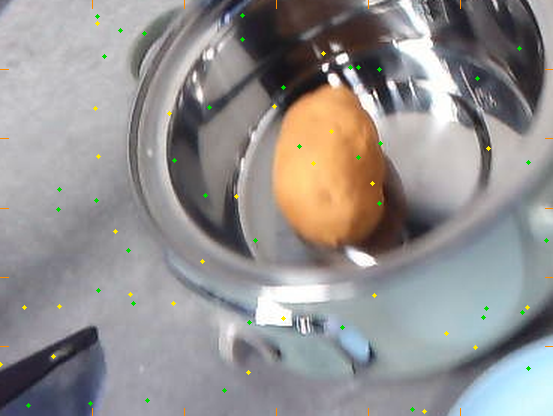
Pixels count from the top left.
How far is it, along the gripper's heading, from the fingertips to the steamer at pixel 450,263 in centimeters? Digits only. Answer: 14.2
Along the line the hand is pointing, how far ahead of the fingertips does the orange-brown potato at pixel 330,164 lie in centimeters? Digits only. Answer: 23.0
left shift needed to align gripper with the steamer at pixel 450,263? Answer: no
